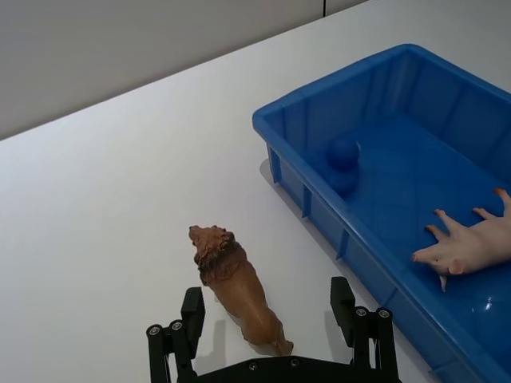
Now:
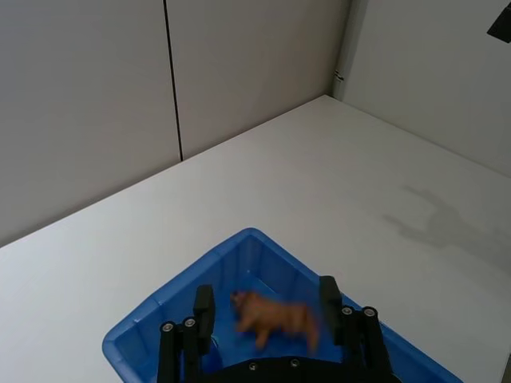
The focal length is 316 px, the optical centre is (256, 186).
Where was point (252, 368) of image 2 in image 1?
on the gripper
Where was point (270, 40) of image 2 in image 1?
out of view
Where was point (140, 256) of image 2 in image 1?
[280, 92]
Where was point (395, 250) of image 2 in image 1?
out of view
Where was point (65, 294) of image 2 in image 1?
[213, 115]
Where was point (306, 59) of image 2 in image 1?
out of view
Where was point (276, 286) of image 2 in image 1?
[430, 121]
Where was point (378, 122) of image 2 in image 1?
out of view
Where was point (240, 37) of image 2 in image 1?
out of view
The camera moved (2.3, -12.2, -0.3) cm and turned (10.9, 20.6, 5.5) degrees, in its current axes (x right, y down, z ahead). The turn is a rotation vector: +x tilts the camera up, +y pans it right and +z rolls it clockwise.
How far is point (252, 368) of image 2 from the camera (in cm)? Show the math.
Same point in image 1: it moves with the camera, so can't triangulate
Depth ≈ 12.4 cm
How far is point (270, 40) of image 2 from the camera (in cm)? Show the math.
Same point in image 1: out of view, so can't triangulate
Depth ≈ 55.5 cm
